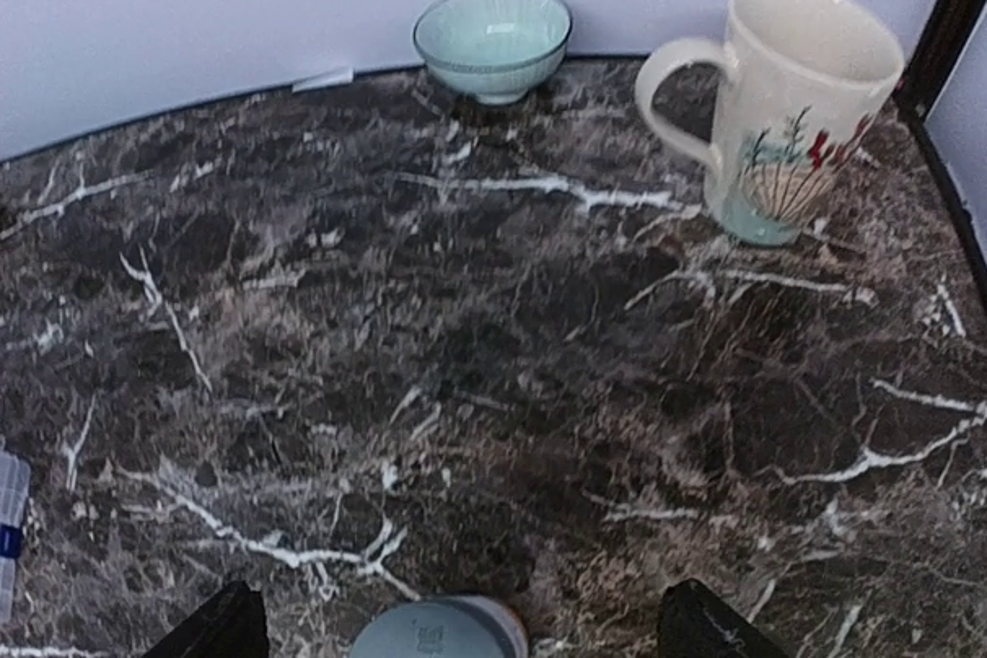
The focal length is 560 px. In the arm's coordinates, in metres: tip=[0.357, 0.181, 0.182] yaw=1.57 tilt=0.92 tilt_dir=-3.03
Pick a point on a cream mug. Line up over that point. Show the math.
Cream mug: pixel (789, 75)
Where the gripper would land: (515, 603)
Error right in the image: about 0.138 m
Error up in the image: about 0.192 m
Image right, in the arm's axes = (cos(yaw), sin(yaw)) = (cos(1.57), sin(1.57)) = (0.001, 1.000)
Image up, in the arm's axes = (-sin(yaw), cos(yaw)) = (-1.000, 0.001)
Move = error right * image right + error up * image up = 0.138 * (0.001, 1.000) + 0.192 * (-1.000, 0.001) = (-0.192, 0.138) m
Target = tip + move = (0.357, 0.181) + (-0.192, 0.138) = (0.165, 0.319) m
Length of the move = sqrt((-0.192)^2 + 0.138^2) = 0.236 m
Lined up to begin with (within 0.02 m)? 0.236 >= 0.02, so no
